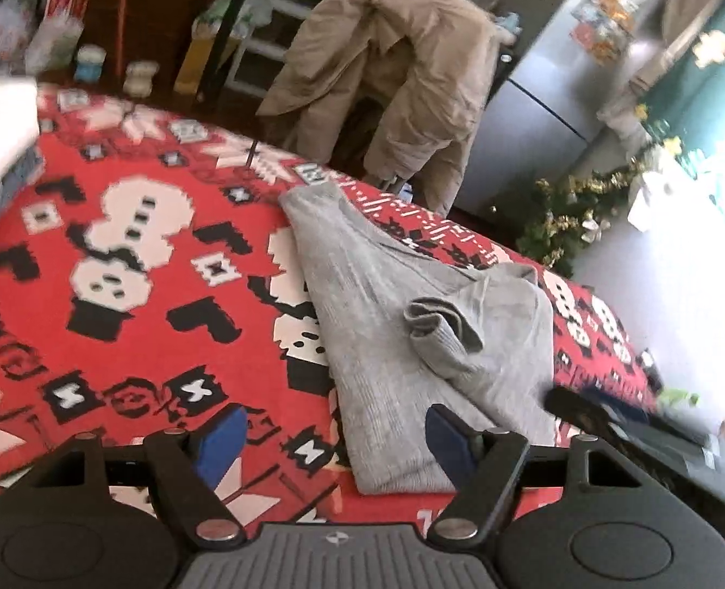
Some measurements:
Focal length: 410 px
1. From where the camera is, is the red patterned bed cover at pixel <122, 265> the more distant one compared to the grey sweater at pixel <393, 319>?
No
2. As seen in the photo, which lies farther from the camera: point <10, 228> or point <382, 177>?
point <382, 177>
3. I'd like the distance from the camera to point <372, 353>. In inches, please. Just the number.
10.3
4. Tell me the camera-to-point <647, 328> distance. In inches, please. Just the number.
45.1
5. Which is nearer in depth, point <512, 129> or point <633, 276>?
point <633, 276>
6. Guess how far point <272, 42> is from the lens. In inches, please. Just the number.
56.1
